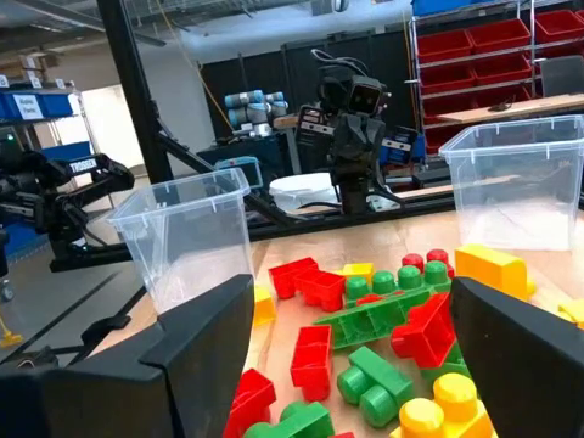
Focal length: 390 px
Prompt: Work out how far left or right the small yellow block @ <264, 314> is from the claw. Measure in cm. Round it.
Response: Left: 8 cm.

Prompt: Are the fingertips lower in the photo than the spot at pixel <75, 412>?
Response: Nope.

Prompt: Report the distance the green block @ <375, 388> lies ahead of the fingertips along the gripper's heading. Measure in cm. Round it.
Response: About 14 cm.

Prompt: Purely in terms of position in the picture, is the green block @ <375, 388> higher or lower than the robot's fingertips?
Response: Lower.

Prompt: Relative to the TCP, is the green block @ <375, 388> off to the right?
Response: Yep.

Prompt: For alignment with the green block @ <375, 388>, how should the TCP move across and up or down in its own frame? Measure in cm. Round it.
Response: Right: 3 cm and down: 17 cm.

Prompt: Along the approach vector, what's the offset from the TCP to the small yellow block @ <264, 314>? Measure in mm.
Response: About 310 mm.

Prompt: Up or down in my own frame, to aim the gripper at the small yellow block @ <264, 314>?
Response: Down.

